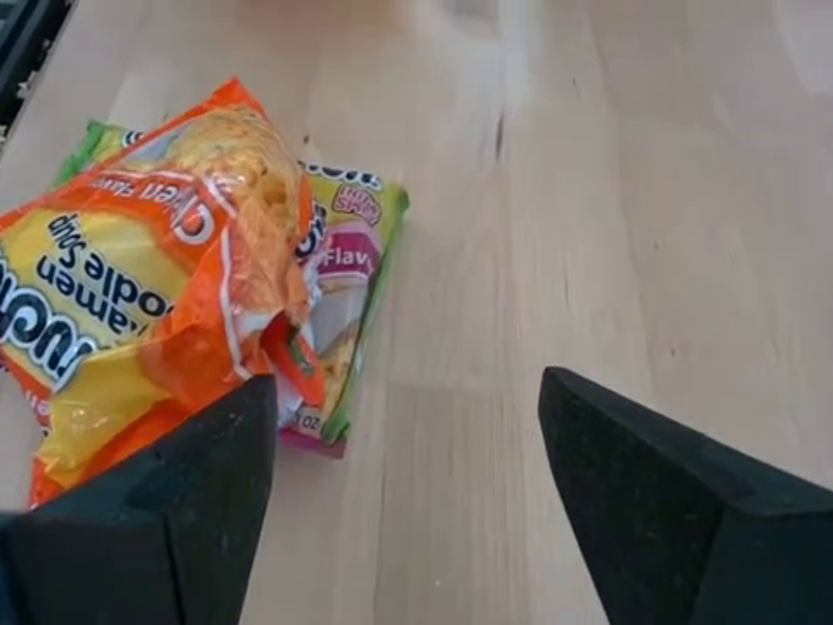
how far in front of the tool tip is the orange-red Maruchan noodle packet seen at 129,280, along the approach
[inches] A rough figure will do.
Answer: 1 inch
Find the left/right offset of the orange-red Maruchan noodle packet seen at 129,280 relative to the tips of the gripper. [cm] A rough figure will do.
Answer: left 6 centimeters
